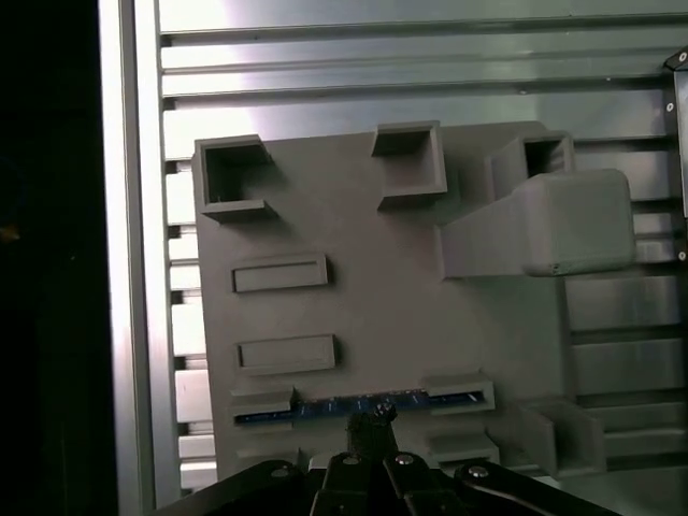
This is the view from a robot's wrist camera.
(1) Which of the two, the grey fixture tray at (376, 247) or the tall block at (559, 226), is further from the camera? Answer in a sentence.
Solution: Between the grey fixture tray at (376, 247) and the tall block at (559, 226), the one lying at greater depth is the grey fixture tray.
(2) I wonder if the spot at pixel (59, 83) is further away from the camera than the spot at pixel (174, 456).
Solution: Yep
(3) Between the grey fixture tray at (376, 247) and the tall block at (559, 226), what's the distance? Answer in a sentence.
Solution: A straight line from the grey fixture tray at (376, 247) to the tall block at (559, 226) would be 5.6 in long.
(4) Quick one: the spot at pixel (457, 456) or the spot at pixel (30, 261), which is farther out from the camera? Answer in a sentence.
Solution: Between the spot at pixel (30, 261) and the spot at pixel (457, 456), the more distant from the lens is the spot at pixel (30, 261).
